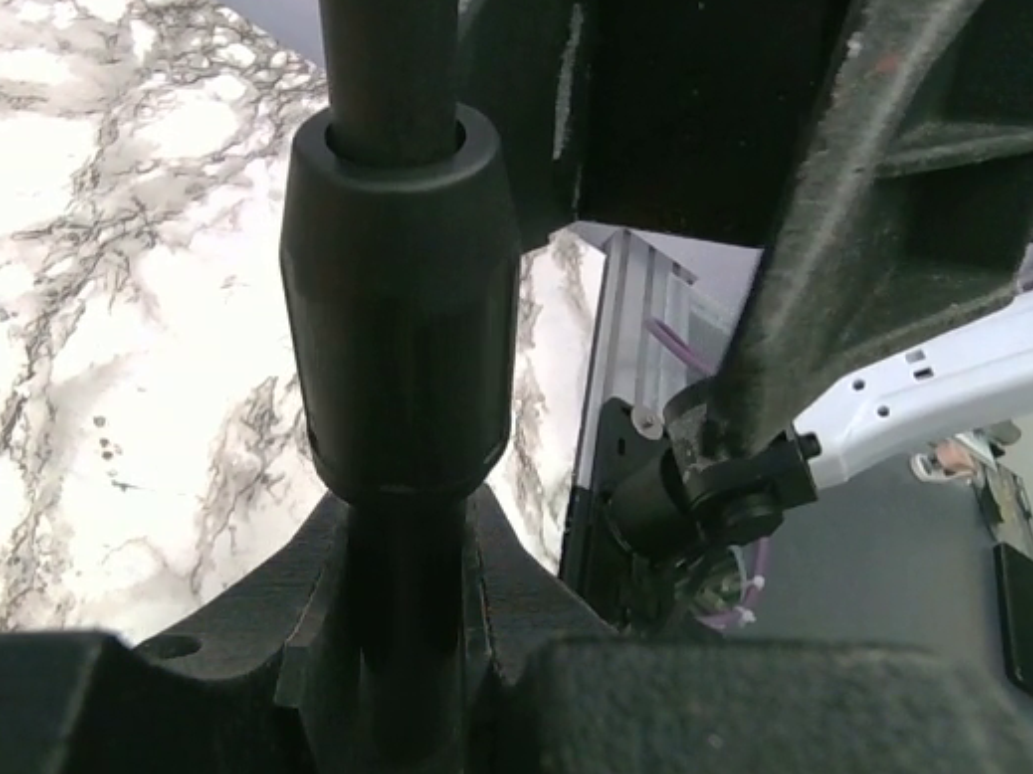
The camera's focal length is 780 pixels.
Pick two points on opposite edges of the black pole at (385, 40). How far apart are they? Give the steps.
Physical size: about 1.1 cm
Edges: (325, 40), (456, 40)
Size in pixels = 456 - 325 = 131 px
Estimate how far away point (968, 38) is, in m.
0.110
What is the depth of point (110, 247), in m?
0.440
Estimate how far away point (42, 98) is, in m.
0.468
